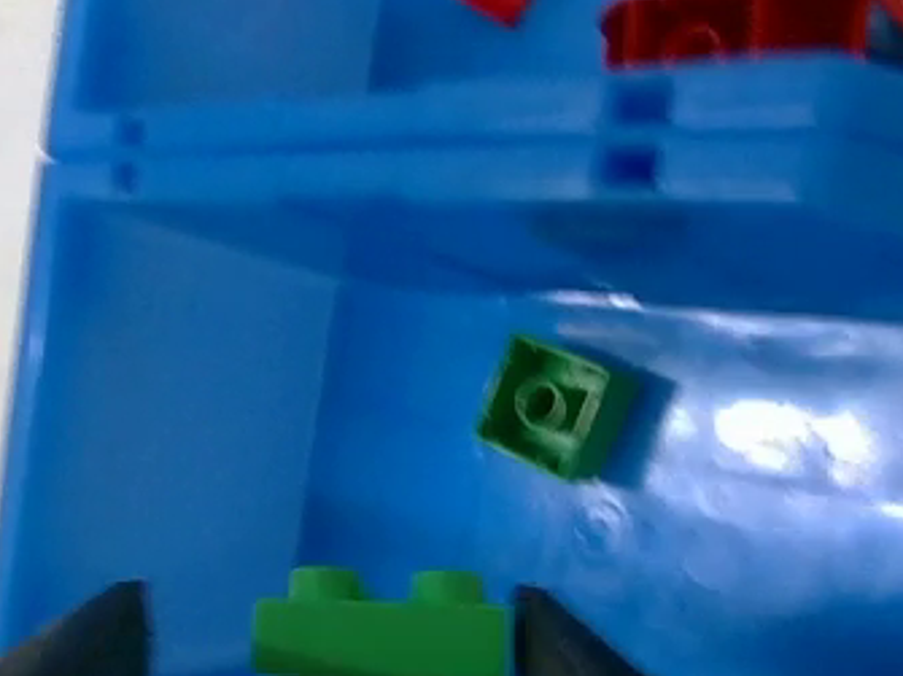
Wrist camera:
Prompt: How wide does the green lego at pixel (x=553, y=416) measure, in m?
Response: 0.036

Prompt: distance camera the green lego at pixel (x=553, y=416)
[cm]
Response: 28.5

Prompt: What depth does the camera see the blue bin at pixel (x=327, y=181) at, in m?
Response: 0.216

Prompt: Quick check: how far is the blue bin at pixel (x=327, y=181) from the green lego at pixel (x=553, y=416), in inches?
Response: 3.9

